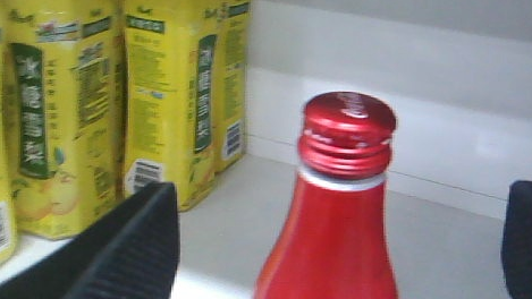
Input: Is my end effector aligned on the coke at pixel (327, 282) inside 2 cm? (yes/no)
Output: No
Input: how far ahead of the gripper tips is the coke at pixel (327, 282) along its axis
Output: Roughly 1.4 in.
